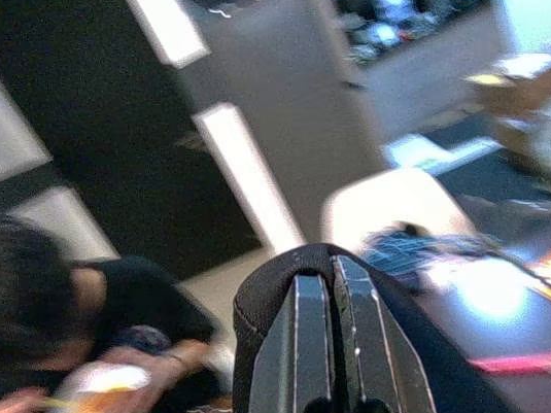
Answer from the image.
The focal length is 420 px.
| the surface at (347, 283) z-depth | 0.087 meters |
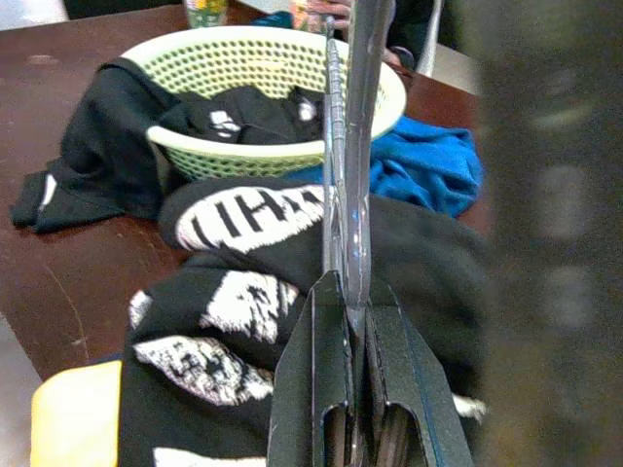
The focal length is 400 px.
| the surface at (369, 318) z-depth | 0.080 meters |
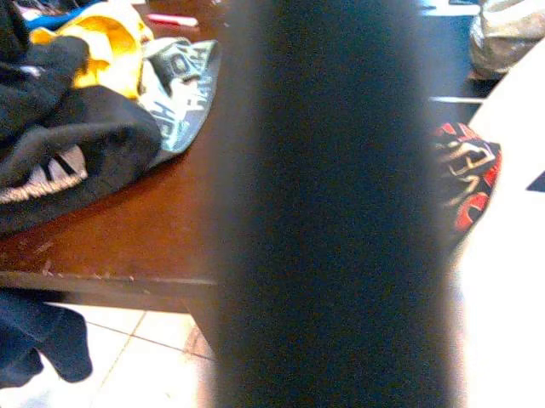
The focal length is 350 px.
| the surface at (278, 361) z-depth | 0.102 meters |
